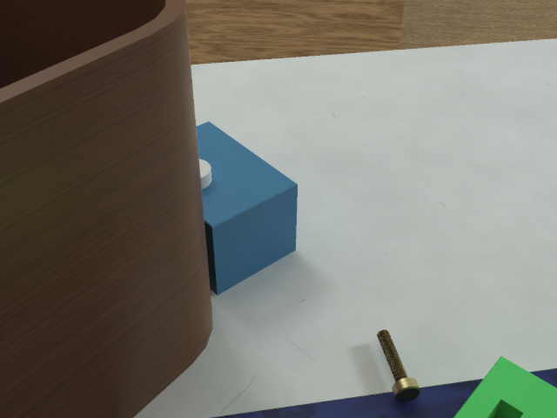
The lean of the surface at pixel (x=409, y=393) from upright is 1°.
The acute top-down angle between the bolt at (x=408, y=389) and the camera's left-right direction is 79°.
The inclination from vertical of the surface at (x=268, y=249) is 0°.
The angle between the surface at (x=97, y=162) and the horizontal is 90°.
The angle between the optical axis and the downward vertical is 51°.
